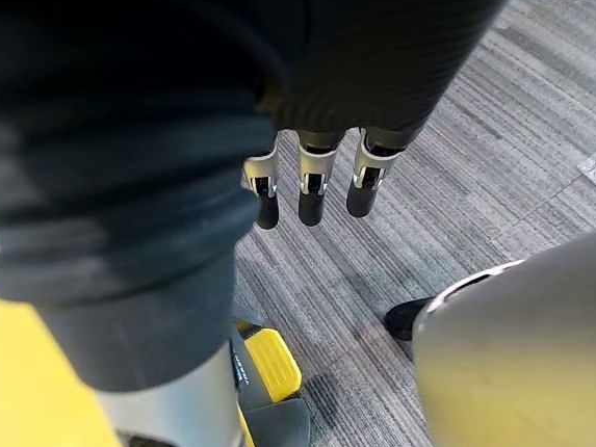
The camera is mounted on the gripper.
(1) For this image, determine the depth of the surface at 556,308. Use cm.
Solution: Measured from the camera, the surface at 556,308 is 9.6 cm away.
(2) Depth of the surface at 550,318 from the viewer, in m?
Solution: In this image, the depth of the surface at 550,318 is roughly 0.096 m.
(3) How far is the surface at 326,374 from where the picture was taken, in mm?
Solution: Measured from the camera, the surface at 326,374 is 529 mm away.
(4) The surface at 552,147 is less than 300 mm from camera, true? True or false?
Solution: False.
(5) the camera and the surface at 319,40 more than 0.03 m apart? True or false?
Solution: True.
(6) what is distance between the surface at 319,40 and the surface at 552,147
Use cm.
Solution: Measured in 3D, the distance from the surface at 319,40 to the surface at 552,147 is 68.4 cm.
